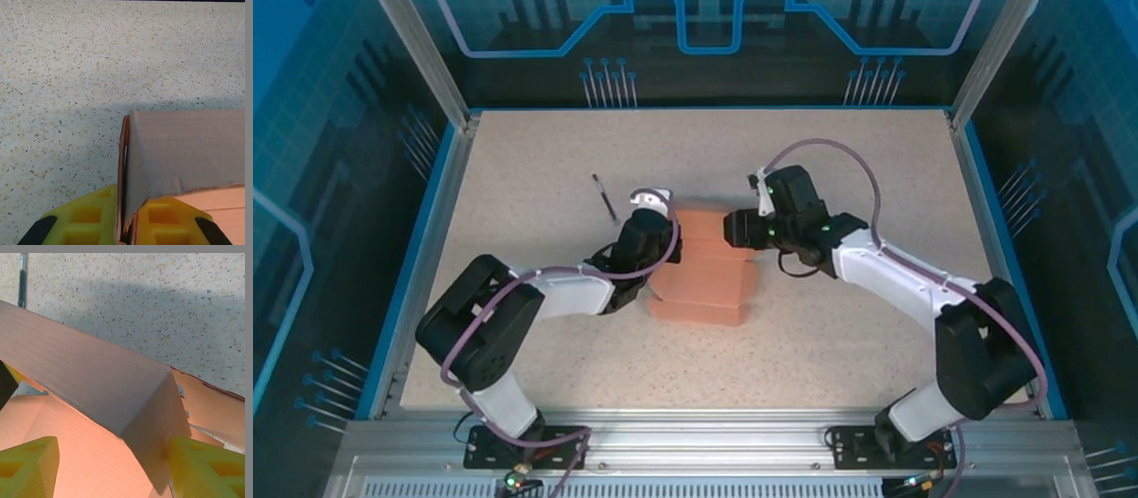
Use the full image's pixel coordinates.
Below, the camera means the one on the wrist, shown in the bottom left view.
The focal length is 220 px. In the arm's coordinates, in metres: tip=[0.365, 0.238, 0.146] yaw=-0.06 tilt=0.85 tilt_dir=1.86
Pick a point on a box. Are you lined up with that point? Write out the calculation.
Box: pixel (70, 369)
Spot straight below the gripper: (162, 442)
Gap right in the image ≈ -0.016 m
Gap up in the image ≈ 0.033 m
Image right, in the arm's axes = (cos(yaw), sin(yaw)) = (cos(-0.06), sin(-0.06)) = (0.998, -0.060)
Image up, in the arm's axes = (-sin(yaw), cos(yaw)) = (0.060, 0.998)
Move = gap right · image right + gap up · image up = -0.016 · (0.998, -0.060) + 0.033 · (0.060, 0.998) = (-0.014, 0.034) m
Target = tip + move = (0.365, 0.238) + (-0.014, 0.034) = (0.351, 0.272) m
Distance to move = √((-0.014)² + 0.034²) = 0.037 m
Lined up (within 0.02 m)? 0.037 ≥ 0.02, so no
